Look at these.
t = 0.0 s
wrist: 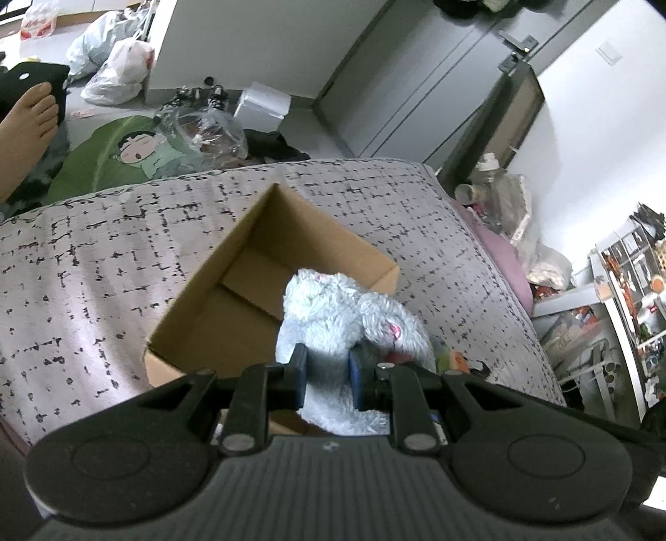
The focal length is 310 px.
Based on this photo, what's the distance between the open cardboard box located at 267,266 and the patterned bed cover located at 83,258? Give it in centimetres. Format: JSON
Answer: {"value_cm": 19.5}
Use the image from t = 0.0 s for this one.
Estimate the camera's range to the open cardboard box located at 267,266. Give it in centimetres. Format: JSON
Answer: {"value_cm": 33.1}
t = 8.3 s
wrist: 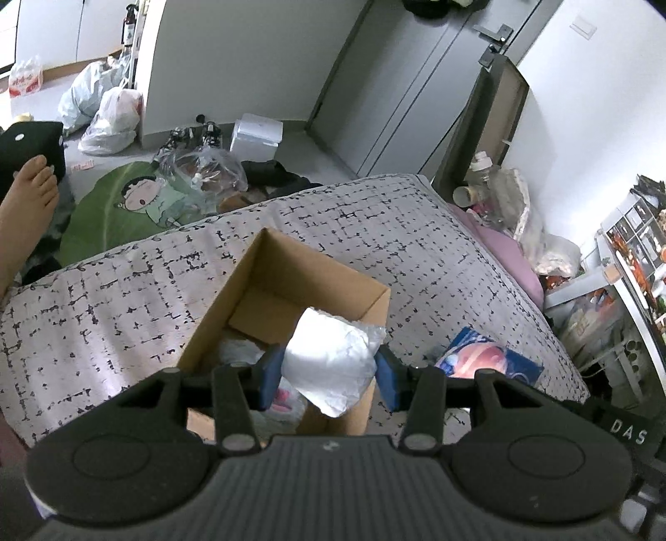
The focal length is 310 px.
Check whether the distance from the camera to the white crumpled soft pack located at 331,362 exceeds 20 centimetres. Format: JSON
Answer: {"value": false}
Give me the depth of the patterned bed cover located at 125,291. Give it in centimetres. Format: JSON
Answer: {"value_cm": 28.6}
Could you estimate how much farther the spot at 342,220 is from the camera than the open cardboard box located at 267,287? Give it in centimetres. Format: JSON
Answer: {"value_cm": 13.5}
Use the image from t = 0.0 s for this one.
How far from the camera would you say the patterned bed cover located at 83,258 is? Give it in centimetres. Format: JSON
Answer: {"value_cm": 22.2}
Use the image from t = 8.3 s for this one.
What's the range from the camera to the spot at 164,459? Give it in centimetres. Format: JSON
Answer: {"value_cm": 4.9}
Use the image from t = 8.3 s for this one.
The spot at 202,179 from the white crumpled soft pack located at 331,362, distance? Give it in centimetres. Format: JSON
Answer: {"value_cm": 102.2}
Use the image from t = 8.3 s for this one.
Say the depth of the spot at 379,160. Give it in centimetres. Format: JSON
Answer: {"value_cm": 133.8}
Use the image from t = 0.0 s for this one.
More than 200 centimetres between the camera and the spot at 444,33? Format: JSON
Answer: {"value": false}
